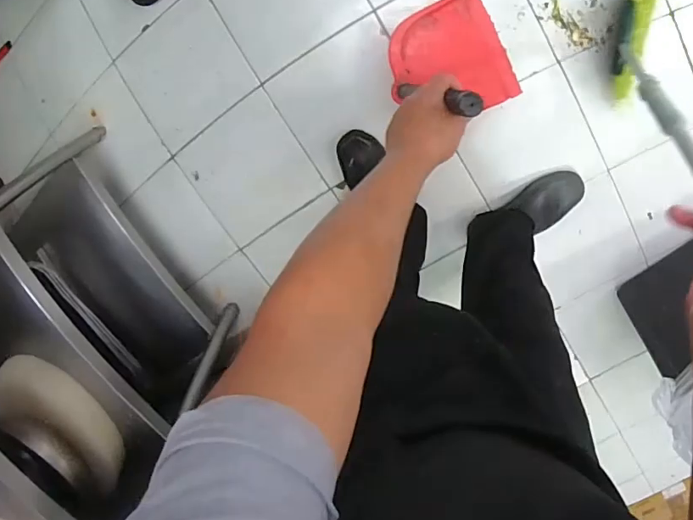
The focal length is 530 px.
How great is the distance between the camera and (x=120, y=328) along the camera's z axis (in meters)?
1.31

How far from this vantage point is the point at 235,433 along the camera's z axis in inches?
9.97

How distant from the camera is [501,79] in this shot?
1.09 metres

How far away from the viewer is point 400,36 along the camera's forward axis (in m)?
1.02

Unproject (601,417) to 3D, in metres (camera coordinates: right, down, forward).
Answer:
(0.807, 0.522, 1.501)

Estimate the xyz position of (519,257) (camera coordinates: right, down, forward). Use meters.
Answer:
(0.364, -0.007, 1.061)

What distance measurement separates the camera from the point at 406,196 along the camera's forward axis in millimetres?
503

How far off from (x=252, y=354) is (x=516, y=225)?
94.8 centimetres

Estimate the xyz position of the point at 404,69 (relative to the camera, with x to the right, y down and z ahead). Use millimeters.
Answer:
(102, -400, 1052)

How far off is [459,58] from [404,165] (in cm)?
66.8

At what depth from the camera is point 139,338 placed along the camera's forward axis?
1.29 m

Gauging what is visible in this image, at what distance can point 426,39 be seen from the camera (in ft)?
3.43

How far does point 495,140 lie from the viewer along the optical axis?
1180 mm

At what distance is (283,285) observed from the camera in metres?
0.38

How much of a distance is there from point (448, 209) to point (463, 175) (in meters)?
0.09

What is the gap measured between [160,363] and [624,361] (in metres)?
1.32
